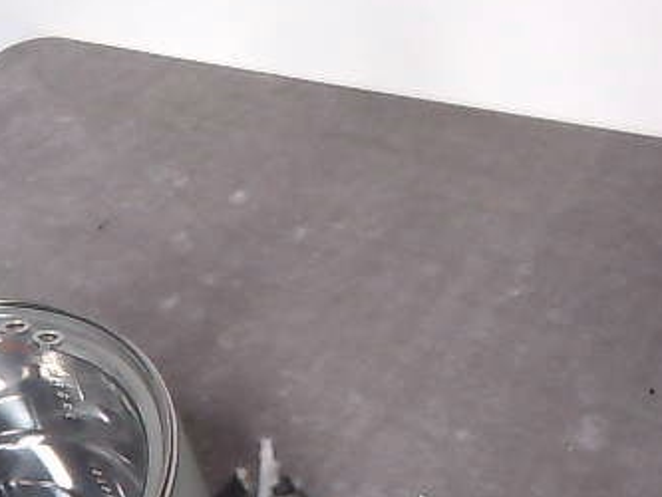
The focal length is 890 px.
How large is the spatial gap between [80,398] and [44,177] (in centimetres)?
40.6

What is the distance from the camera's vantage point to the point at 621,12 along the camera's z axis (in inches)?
30.02

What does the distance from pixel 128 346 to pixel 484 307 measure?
0.969ft

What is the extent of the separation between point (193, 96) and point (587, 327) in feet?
1.611

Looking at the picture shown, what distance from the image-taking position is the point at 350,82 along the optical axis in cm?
92.5

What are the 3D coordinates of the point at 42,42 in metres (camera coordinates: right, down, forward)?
(-0.343, -0.245, 1.068)

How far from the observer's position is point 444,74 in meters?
0.870

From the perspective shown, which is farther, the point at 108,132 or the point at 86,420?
the point at 108,132

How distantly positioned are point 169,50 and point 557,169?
465mm

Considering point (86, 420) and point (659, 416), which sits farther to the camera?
point (659, 416)

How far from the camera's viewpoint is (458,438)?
55.8 centimetres

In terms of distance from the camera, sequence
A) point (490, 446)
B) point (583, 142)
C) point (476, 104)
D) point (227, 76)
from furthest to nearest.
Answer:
point (227, 76) > point (476, 104) > point (583, 142) > point (490, 446)

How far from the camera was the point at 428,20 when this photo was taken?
847mm

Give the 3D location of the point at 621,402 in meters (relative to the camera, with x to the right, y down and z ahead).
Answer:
(0.181, 0.097, 0.572)

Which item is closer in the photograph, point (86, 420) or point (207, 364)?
point (86, 420)

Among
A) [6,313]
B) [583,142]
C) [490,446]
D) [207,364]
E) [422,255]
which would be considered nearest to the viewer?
[6,313]

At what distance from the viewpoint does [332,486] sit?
1.760 feet

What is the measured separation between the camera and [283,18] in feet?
3.016

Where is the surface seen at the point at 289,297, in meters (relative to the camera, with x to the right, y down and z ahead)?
(-0.031, 0.037, 0.676)

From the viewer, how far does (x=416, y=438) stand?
561 mm

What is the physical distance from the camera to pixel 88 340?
1.494 feet

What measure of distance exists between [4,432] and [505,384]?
0.315 meters

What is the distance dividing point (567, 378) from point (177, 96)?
52.7 cm
